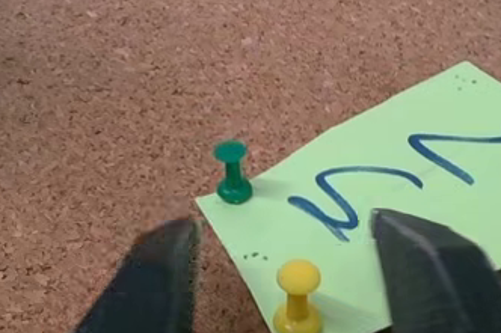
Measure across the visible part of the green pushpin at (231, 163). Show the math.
Physical size ≈ 1.4 cm
Edge pixels: (230, 140), (235, 203)
Apparent size = √((235 − 230)² + (203 − 140)²) = 63 px
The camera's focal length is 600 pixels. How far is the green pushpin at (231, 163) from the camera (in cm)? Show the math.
Depth = focal length × physical size / apparent size = 600 × 1.4 / 63 = 13.3 cm
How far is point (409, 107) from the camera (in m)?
0.136
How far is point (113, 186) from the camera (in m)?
0.140
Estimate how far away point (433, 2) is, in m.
0.177
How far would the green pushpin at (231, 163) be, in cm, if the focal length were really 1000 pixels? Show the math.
Depth = focal length × physical size / apparent size = 1000 × 1.4 / 63 = 22.2 cm
